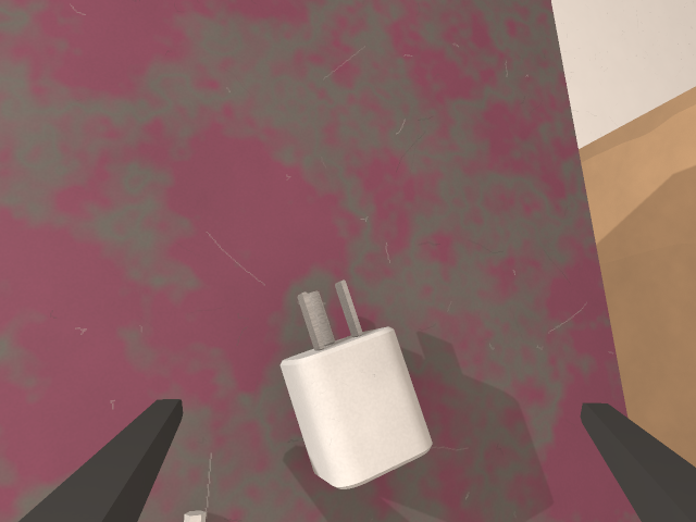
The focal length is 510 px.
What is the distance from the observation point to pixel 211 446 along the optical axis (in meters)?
0.16

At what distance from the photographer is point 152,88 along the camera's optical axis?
0.17m

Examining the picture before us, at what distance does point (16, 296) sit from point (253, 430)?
3.16 inches

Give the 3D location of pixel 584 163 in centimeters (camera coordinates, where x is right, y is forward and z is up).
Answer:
(28.1, 61.1, 11.6)

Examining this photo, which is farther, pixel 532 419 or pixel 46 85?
pixel 532 419

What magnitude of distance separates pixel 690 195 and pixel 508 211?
0.38m

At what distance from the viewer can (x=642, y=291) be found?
54.2cm

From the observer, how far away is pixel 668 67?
4.097ft

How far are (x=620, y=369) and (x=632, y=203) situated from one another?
182 mm

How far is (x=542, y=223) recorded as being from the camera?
8.56 inches

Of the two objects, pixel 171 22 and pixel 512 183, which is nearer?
pixel 171 22

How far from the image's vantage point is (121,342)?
155mm

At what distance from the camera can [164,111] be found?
174mm

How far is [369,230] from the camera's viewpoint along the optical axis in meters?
0.19

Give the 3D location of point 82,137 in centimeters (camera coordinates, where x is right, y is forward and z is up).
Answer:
(-8.4, 16.3, 3.9)

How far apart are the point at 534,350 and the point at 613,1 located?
1.34 metres

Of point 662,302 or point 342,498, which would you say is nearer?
point 342,498
